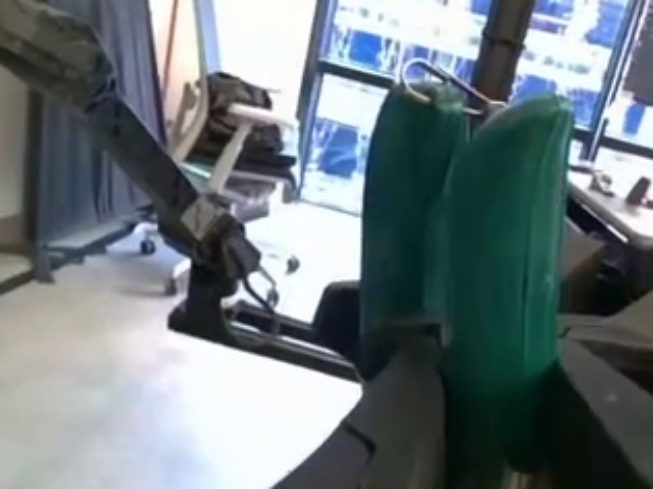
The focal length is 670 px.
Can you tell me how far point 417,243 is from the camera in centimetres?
10.7

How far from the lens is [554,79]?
10.685ft

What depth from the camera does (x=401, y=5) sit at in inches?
132.44

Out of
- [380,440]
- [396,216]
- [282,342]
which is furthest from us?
[282,342]

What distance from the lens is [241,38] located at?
3.405 metres

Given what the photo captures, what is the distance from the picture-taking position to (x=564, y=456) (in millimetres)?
81

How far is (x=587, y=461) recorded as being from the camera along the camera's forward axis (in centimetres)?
7.2

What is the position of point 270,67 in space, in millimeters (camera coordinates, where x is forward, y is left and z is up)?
(3445, 264, 883)

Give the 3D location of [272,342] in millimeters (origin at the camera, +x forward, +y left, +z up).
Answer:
(781, 58, -111)

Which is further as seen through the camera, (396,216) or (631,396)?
(396,216)

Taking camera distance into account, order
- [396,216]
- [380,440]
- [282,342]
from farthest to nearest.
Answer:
[282,342] > [396,216] > [380,440]

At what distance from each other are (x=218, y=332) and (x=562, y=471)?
2.368 feet

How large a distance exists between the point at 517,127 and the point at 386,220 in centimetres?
3.1

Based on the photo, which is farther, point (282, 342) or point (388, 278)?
point (282, 342)

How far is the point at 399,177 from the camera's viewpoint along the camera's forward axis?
10.5cm

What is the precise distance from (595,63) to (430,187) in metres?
3.440

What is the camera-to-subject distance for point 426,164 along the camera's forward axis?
10.3cm

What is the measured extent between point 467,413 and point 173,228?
69.4 centimetres

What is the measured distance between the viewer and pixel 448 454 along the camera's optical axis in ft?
0.281

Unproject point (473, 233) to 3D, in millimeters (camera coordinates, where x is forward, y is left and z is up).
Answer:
(83, -19, 1)
